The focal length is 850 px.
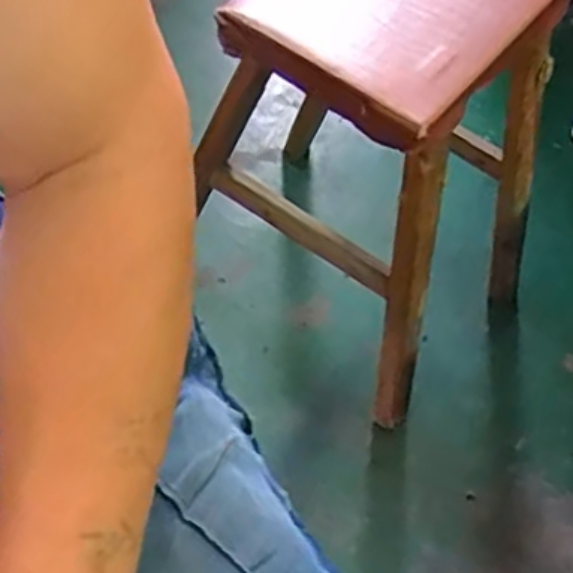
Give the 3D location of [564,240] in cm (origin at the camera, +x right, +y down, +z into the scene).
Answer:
(43.2, -7.2, 130.8)

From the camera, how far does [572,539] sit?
3.445ft

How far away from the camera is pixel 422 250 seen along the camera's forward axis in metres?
0.866

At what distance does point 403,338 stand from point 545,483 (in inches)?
11.21

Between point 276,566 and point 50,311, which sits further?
point 276,566

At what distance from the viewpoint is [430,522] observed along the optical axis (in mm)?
1039

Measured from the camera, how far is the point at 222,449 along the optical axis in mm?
489

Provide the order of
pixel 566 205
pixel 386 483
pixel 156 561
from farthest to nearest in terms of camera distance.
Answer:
pixel 566 205, pixel 386 483, pixel 156 561

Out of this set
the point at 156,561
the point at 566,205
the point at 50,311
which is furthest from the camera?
the point at 566,205

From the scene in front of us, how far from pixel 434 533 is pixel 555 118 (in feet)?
2.397

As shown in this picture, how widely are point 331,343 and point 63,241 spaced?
2.661 ft

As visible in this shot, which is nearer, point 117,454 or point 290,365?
point 117,454

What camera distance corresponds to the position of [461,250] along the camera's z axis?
128.9 cm

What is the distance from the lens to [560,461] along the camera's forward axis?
3.625ft

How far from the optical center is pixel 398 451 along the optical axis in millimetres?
1064

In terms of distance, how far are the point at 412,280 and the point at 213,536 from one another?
1.637ft

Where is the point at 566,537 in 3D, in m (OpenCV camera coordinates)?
(0.336, 0.299, 1.050)

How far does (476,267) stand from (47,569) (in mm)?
1014

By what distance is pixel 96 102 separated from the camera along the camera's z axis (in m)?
0.304

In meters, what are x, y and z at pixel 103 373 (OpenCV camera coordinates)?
(-0.073, 0.034, 0.348)

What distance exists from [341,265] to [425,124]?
0.957ft

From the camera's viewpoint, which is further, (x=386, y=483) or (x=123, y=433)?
(x=386, y=483)

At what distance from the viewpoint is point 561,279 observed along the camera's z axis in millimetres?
1294
